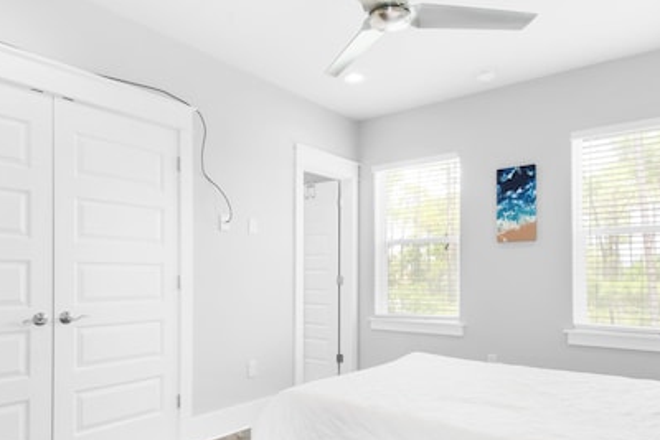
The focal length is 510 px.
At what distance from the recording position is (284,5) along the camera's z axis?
310 cm

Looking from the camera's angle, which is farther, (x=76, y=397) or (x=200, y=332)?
(x=200, y=332)

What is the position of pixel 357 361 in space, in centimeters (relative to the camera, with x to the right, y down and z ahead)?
(27, 141, 489)

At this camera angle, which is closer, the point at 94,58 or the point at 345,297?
the point at 94,58

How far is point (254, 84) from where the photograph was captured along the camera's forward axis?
13.6ft

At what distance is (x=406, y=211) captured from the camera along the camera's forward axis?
488 cm

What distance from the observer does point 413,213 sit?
4.83 m

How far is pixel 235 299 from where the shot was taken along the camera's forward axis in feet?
12.5

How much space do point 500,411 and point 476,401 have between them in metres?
0.18

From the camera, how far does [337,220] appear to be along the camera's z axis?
504cm

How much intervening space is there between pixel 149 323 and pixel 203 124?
144cm

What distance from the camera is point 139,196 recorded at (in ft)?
10.6

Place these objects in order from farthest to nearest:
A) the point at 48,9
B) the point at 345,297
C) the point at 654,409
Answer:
1. the point at 345,297
2. the point at 48,9
3. the point at 654,409

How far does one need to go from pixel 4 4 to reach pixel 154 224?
1.35 metres

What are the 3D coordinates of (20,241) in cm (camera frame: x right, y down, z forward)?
(-159, 12, 265)

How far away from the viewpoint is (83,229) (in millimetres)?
2925

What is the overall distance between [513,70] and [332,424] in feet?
9.98

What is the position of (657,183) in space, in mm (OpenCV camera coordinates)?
(2317, -248, 3555)

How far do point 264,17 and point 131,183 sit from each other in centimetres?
131

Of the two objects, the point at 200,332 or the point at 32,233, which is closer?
the point at 32,233

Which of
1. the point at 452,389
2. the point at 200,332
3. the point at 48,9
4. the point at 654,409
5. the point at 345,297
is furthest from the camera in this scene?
the point at 345,297

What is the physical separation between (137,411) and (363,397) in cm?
164

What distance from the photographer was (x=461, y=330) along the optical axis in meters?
4.25
